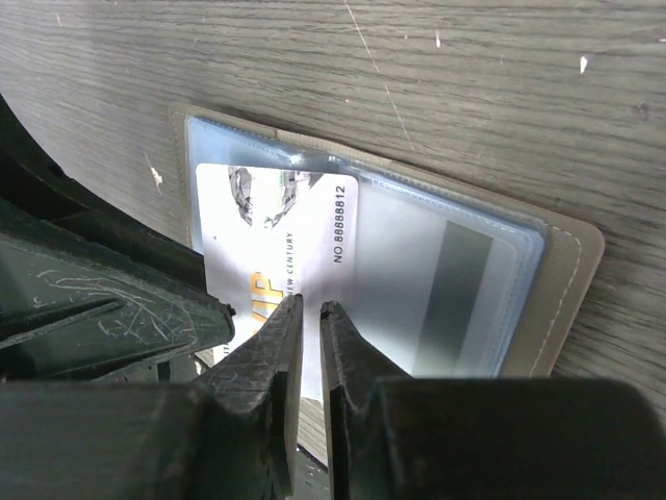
> Looking at this photo, what's the depth of the spot at 315,178? Report lengths in centimetres.
approximately 13.6 centimetres
> Tell me the distance from the viewpoint to the white credit card @ 279,229. Report lengths in centimetres.
approximately 14.6 centimetres
> What distance separates the spot at 588,205 from the camera? Report lengths in centimetres.
approximately 10.1 centimetres
> Not the pixel distance, the real one: how far is the white credit card @ 279,229 from the grey-olive cover @ 570,271? Report lengths in centimetres.
approximately 8.4 centimetres
> Which object, the spot at 449,71 or the spot at 640,80, has more distance to the camera?
the spot at 449,71
> How distant is the spot at 43,232 from the spot at 640,80? Report lengths in centimetres.
approximately 14.8 centimetres
> Please tell me the depth of the grey-olive cover @ 570,271 as seen from the camera. Report lengths in centimetres.
approximately 10.6 centimetres
